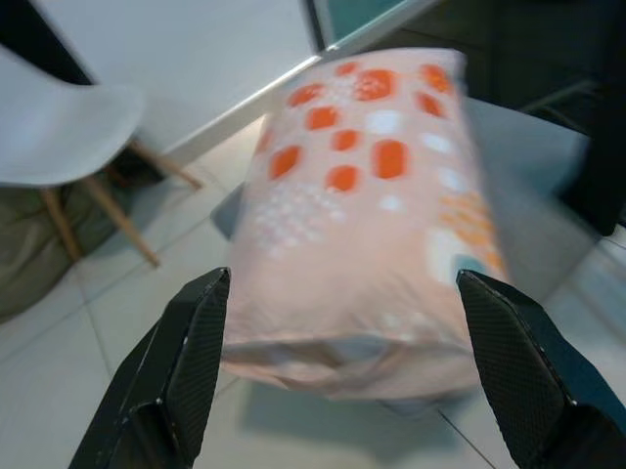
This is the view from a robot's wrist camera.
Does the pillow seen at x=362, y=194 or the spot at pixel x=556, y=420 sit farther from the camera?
the pillow seen at x=362, y=194
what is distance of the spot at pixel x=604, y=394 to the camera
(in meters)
0.067 meters
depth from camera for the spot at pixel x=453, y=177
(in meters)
0.534 meters
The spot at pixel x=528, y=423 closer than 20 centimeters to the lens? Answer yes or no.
yes
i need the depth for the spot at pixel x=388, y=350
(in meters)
0.434 meters
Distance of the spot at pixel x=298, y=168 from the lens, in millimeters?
578 millimeters
